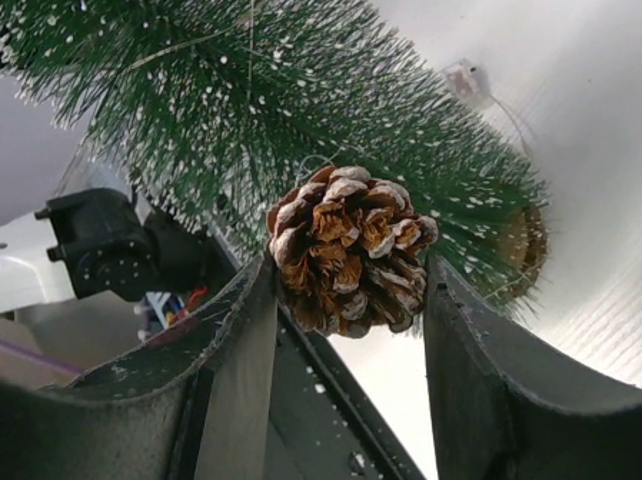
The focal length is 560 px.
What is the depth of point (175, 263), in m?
0.526
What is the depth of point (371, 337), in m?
0.444
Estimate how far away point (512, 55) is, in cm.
41.2
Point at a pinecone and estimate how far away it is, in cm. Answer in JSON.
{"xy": [348, 236], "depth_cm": 13.2}
